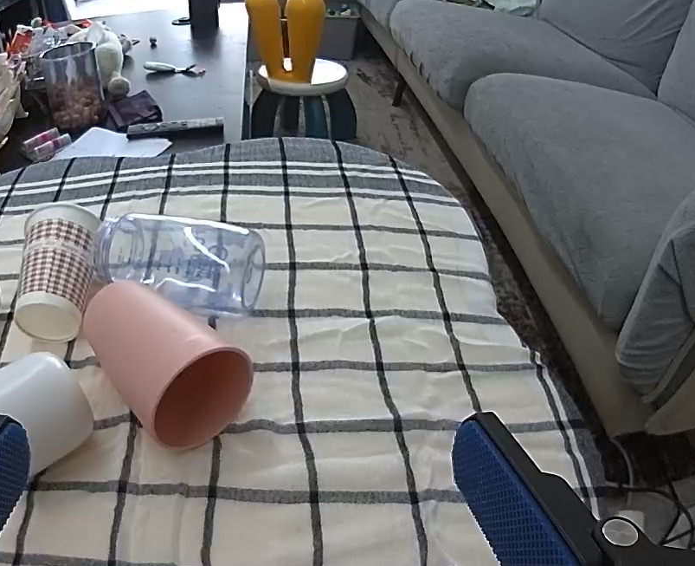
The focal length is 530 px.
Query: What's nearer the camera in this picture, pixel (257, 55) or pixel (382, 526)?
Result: pixel (382, 526)
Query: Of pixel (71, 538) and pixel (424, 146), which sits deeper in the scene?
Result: pixel (424, 146)
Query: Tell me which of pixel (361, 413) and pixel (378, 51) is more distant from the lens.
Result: pixel (378, 51)
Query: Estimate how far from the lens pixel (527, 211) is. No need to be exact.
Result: 38in
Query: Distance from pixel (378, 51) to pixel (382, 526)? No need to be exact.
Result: 93in
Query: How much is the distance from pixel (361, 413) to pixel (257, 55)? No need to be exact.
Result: 50in
